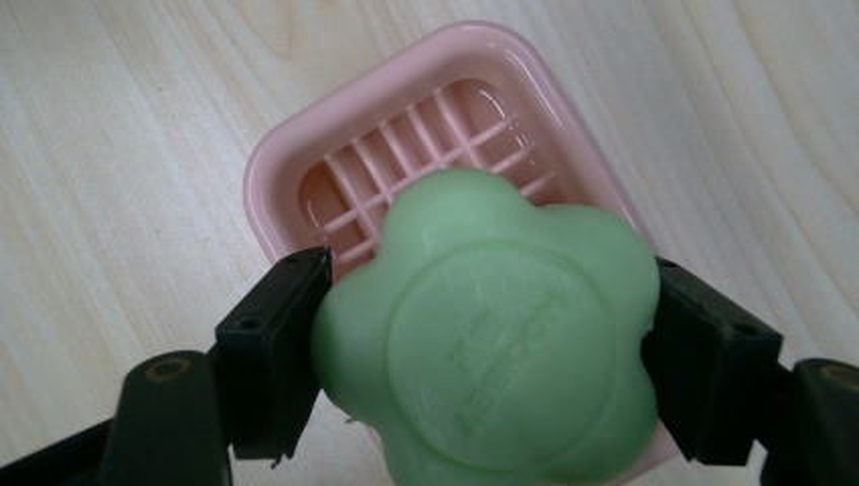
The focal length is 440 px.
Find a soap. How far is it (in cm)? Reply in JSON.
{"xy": [479, 331], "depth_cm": 6.9}
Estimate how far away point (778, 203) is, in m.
0.138
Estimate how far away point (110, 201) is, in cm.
14.7
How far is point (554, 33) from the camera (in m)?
0.140
